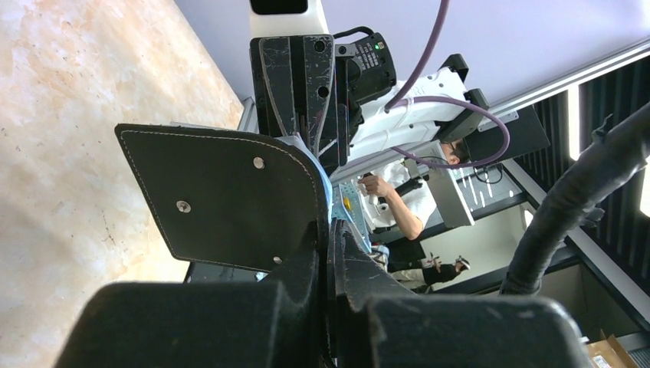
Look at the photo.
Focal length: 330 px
The depth of pixel (633, 197) is 3010 millimeters.
Seen from the camera, pixel (310, 75) lies at a depth of 230 millimeters.
From where the picture was taken, pixel (563, 72) is about 794 millimeters away.
Pixel (40, 93) is farther from the camera than pixel (61, 302) by 48 millimeters.
The photo places pixel (628, 95) at a depth of 2525 millimeters.
The camera depth at pixel (267, 81) is 230 millimeters.
The segment joining pixel (633, 197) and pixel (563, 72) has a length of 3162 millimeters.
